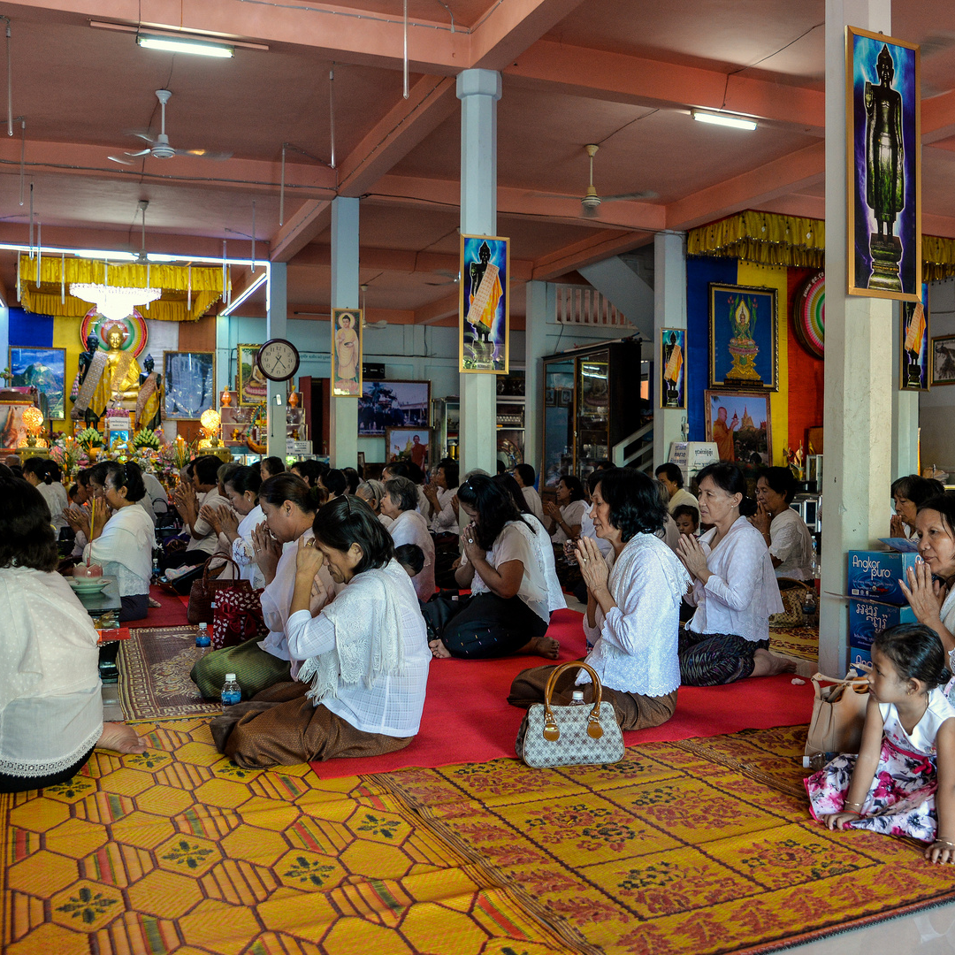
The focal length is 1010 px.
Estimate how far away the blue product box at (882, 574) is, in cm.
451.6
